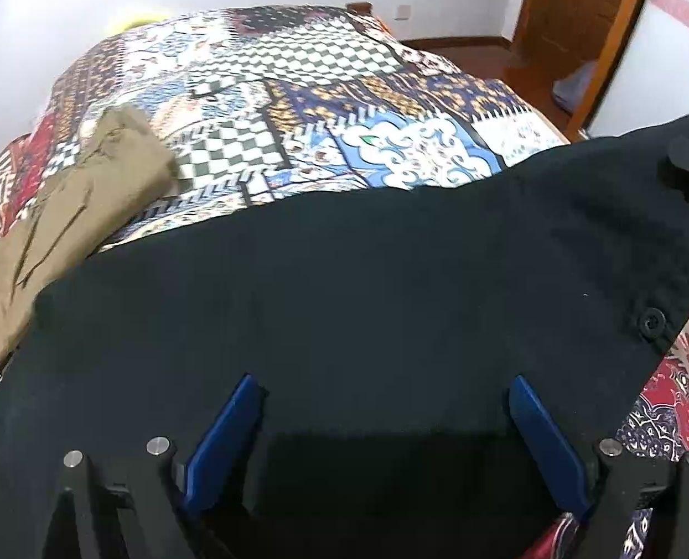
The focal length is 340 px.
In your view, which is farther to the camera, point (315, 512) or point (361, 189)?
point (361, 189)

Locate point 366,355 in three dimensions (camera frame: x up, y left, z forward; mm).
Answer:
(-31, -9, 138)

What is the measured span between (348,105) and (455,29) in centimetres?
196.7

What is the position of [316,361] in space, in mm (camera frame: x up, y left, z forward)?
(-34, 12, 137)

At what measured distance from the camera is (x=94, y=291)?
15.6 centimetres

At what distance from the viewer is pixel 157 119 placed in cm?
29.3

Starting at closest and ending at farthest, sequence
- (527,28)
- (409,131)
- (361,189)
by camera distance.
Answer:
1. (361,189)
2. (409,131)
3. (527,28)

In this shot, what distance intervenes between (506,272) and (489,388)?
0.196ft

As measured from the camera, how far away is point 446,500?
10.3cm

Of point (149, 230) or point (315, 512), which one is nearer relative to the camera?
point (315, 512)

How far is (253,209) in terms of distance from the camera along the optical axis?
188 millimetres

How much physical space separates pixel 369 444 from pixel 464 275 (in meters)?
0.089

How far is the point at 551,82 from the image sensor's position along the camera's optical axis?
147.1cm

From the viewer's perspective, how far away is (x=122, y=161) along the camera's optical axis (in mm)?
226

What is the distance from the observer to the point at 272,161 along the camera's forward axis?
261 millimetres

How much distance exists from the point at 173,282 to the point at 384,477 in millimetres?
134

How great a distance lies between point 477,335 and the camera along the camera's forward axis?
0.139 metres

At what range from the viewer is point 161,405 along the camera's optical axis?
12.6cm

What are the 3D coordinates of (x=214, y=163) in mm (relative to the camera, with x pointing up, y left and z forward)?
(96, 111, 260)

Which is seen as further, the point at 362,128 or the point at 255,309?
the point at 362,128

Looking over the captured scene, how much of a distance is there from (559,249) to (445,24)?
6.779ft

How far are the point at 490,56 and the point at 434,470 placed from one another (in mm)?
2232

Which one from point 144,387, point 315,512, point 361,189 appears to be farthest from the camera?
point 361,189
